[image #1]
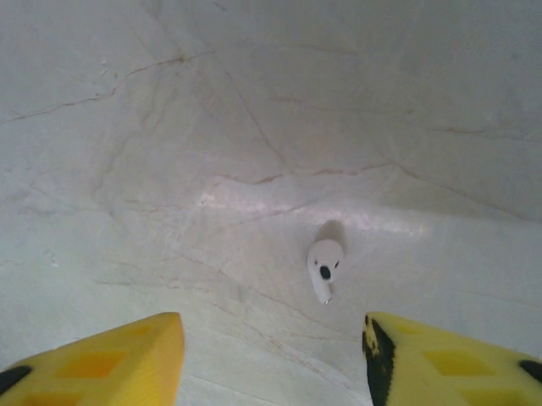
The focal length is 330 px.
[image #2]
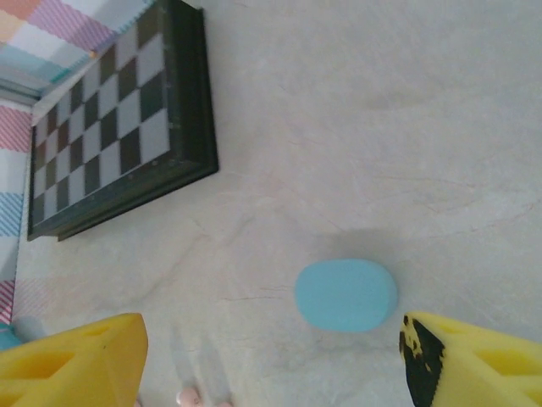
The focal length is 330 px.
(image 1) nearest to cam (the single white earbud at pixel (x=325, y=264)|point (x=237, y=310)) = single white earbud at pixel (x=325, y=264)
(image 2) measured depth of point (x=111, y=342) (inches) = 3
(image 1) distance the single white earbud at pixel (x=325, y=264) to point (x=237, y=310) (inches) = 2
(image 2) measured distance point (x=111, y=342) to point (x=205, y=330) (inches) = 9
